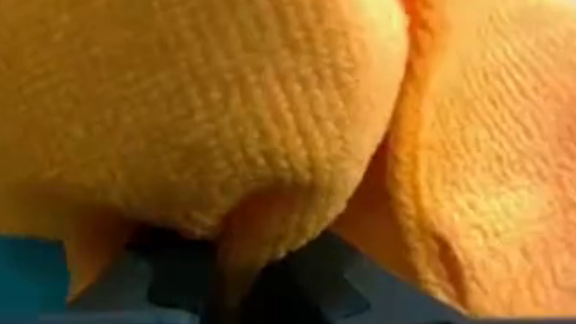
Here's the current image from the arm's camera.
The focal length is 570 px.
> Quick one: depth of the spot at pixel (367,273)?
Options: 4.1 cm | 7.3 cm | 2.4 cm
7.3 cm
> Quick one: depth of the spot at pixel (469,175)?
Options: 3.2 cm | 18.5 cm | 10.4 cm | 5.8 cm
10.4 cm
> Quick one: depth of the spot at pixel (103,169)?
Options: 4.7 cm | 7.3 cm
7.3 cm
> Quick one: depth of the spot at pixel (420,296)?
Options: 1.6 cm | 3.4 cm | 6.9 cm
6.9 cm
